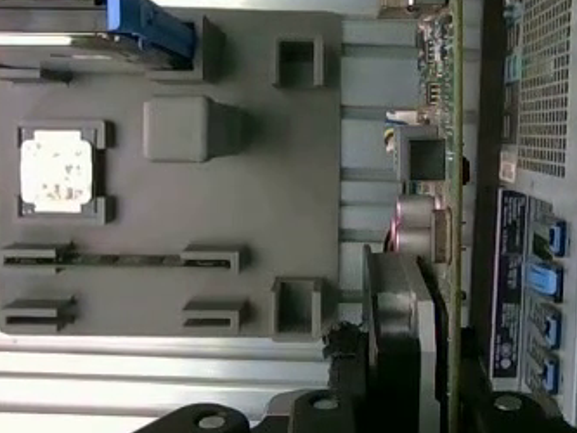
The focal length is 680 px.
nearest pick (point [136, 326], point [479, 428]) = Point [479, 428]
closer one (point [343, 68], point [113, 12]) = Point [113, 12]
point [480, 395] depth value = 0.119 meters
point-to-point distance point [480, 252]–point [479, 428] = 0.327 meters
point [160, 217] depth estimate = 0.448 meters
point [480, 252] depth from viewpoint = 0.422 meters
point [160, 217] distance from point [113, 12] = 0.192 meters
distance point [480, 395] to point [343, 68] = 0.337 meters
